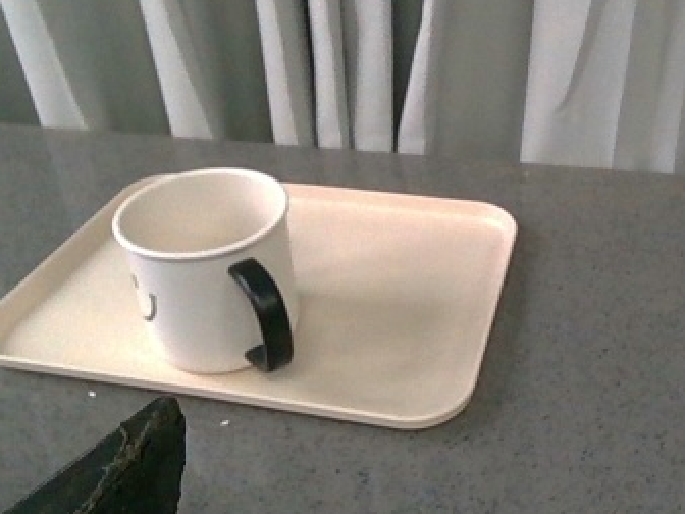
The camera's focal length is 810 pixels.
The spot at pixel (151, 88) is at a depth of 777 millimeters.
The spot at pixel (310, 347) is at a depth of 492 millimeters.
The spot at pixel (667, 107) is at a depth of 599 millimeters.
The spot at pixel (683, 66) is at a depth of 575 millimeters.
